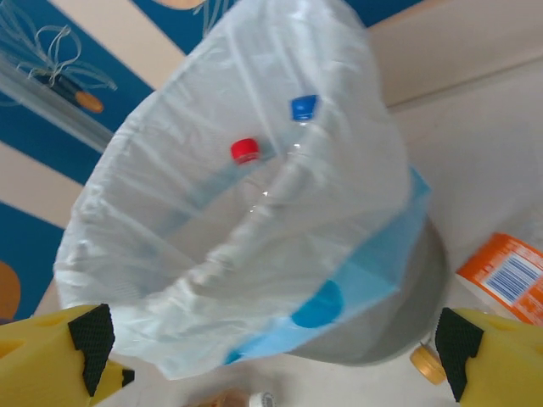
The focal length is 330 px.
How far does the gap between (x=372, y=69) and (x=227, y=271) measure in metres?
0.129

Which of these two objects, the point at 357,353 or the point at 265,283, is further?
the point at 357,353

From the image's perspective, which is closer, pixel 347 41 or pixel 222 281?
pixel 222 281

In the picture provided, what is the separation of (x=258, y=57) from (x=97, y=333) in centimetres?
27.6

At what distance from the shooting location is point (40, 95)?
720 mm

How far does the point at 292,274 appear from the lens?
152 mm

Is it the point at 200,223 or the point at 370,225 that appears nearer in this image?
the point at 370,225

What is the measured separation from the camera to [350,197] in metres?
0.147

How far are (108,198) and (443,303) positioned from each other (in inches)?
13.26

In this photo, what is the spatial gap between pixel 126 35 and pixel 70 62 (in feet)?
0.554

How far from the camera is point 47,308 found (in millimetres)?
696

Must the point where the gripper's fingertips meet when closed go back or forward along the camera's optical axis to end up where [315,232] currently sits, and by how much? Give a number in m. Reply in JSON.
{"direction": "forward", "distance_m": 0.051}

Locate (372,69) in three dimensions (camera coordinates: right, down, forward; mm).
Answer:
(55, -72, 178)

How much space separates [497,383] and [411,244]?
0.360 feet

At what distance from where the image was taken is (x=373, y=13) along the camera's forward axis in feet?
1.367

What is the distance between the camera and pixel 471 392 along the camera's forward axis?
0.080m

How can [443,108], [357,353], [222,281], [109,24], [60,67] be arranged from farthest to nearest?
[60,67]
[109,24]
[443,108]
[357,353]
[222,281]

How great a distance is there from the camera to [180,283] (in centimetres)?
14.7

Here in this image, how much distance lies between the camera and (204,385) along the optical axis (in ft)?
1.557

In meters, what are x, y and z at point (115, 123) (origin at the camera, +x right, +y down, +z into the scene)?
(-0.360, -0.188, 0.775)

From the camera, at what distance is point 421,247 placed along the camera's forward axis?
0.311m

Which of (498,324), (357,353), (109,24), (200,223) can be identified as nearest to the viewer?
(498,324)

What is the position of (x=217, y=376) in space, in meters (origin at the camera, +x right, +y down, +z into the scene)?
(-0.074, 0.244, 0.469)

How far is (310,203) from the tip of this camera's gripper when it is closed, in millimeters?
59

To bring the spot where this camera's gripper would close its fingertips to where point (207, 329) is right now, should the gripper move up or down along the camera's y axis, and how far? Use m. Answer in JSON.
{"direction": "down", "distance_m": 0.026}

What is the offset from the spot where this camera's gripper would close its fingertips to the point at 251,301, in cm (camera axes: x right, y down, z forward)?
(-1.0, 1.1, 5.9)

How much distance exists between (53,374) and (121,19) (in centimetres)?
58.0
